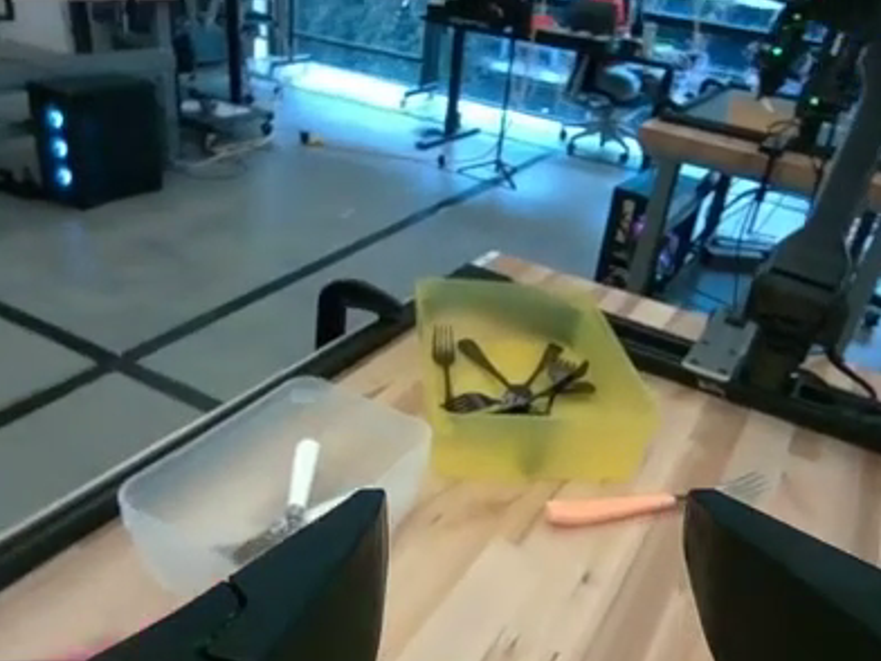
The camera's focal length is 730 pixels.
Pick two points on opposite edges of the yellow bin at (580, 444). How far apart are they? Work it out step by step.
Actual span: about 20.2 cm
Edges: (425, 379), (641, 379)
Span in pixels = 641 - 425 = 216 px
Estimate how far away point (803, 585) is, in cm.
7.5
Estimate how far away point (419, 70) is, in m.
4.80
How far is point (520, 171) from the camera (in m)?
4.20
